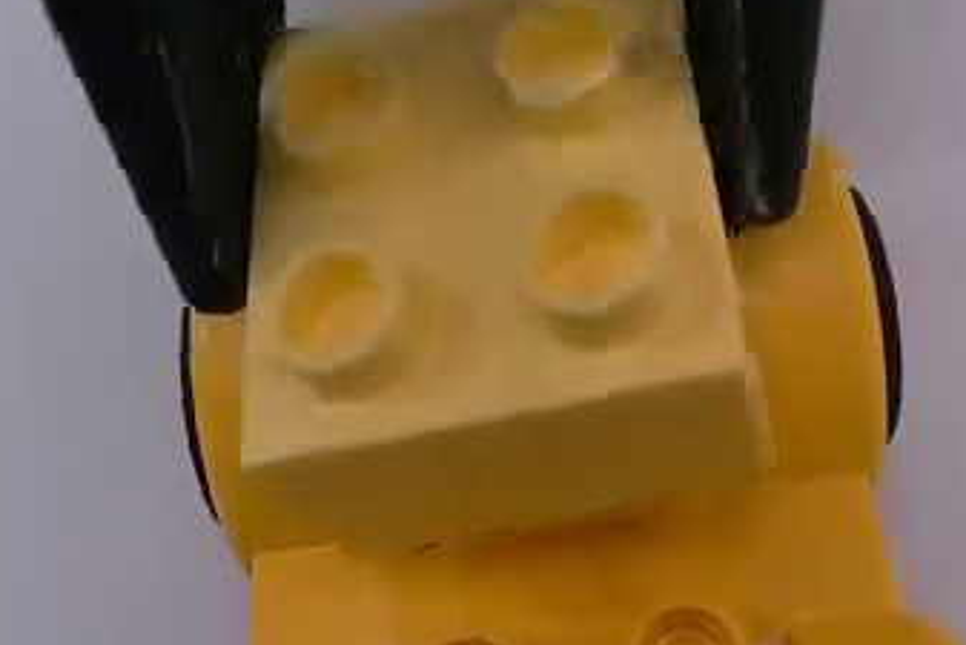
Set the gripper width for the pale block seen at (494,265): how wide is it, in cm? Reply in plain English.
To fit around the pale block seen at (494,265), the fingers should spread 3.1 centimetres.
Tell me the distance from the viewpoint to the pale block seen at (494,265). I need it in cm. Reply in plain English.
Relative to the camera, the pale block seen at (494,265) sits at a depth of 7.2 centimetres.
